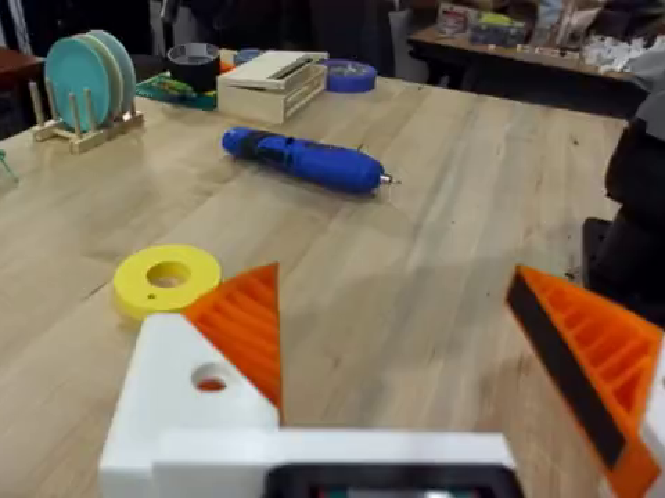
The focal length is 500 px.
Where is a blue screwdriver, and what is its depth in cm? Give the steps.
Position in the image: (340, 168)
Edge pixels: (221, 142), (396, 181)
Apparent span = sqrt((396 - 221)**2 + (181 - 142)**2) = 179 px
Physical span ~ 22.0 cm
Depth = focal length * physical span / apparent span = 500 * 22.0 / 179 = 61.5 cm
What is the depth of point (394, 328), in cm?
40.8
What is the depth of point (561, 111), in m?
0.85
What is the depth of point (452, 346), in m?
0.39
